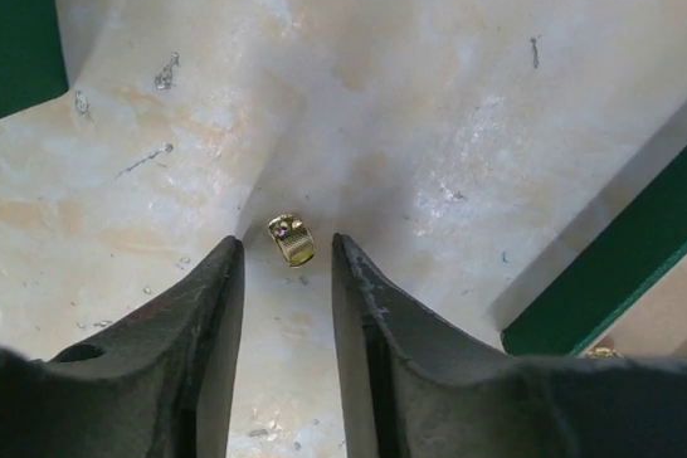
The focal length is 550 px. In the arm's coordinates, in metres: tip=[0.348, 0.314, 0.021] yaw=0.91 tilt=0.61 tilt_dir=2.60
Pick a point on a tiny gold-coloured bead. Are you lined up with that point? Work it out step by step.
Tiny gold-coloured bead: pixel (292, 237)
Going straight down, the gripper lands at: (288, 243)
Offset right in the picture: about 0.001 m
Offset up in the picture: about 0.002 m
Picture right, in the arm's axes = (cos(yaw), sin(yaw)) = (cos(0.91), sin(0.91)) = (0.614, 0.790)
Picture up, in the arm's axes = (-sin(yaw), cos(yaw)) = (-0.790, 0.614)
Move = offset right * picture right + offset up * picture up = 0.001 * (0.614, 0.790) + 0.002 * (-0.790, 0.614) = (-0.001, 0.002) m
Goal = tip + move = (0.348, 0.314) + (-0.001, 0.002) = (0.347, 0.316) m
Length of the move = sqrt((-0.001)^2 + 0.002^2) = 0.002 m
Lined up (within 0.02 m)? 0.002 < 0.02, so yes
